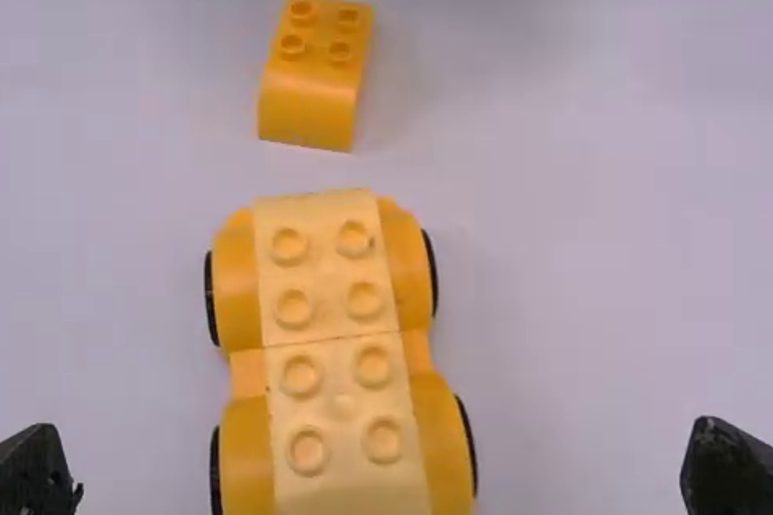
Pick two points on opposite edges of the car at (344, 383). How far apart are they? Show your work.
True span ≈ 5.2 cm
Edges: (229, 397), (439, 373)
Span in the image = sqrt((439 - 229)^2 + (397 - 373)^2) = 211 px
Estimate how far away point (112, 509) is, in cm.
16.1
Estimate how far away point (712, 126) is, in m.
0.24
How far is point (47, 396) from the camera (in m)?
0.17
